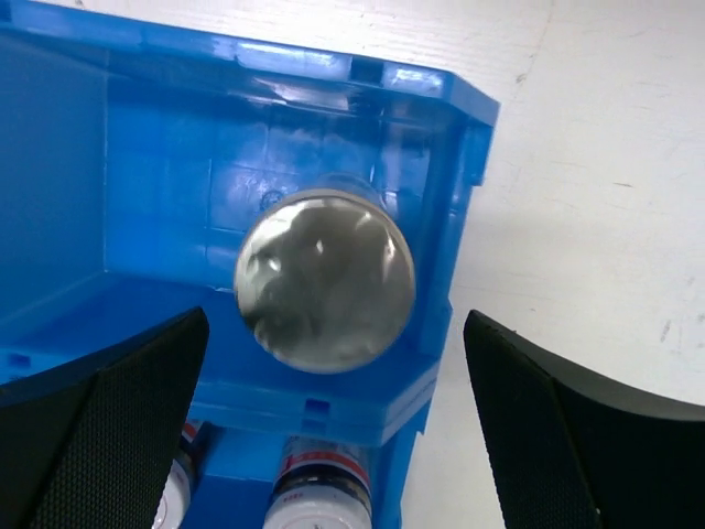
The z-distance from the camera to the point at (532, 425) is 3.6in.
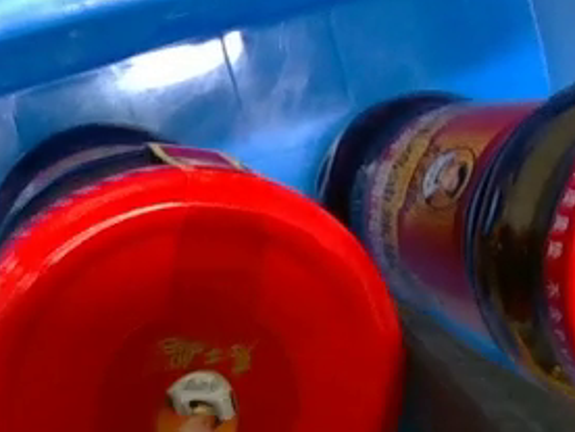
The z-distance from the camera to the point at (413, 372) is 4.4in.
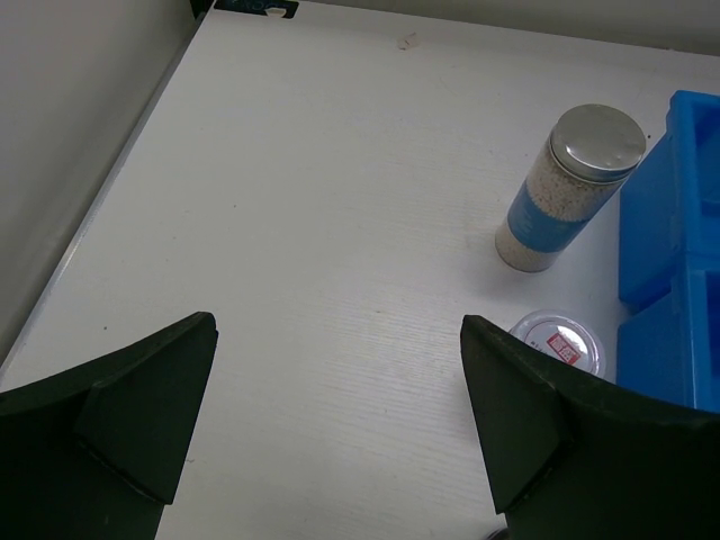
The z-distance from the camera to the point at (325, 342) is 15.2in.
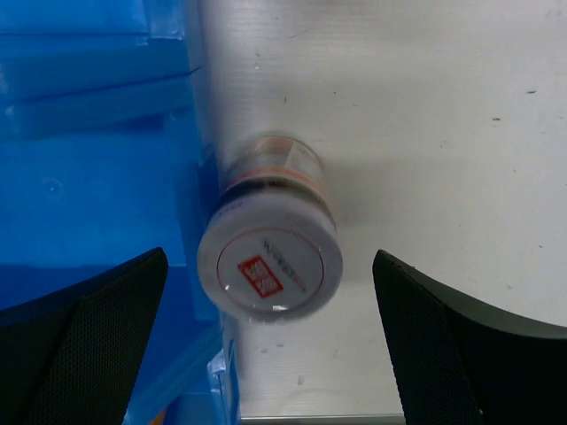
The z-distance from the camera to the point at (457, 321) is 3.0in.
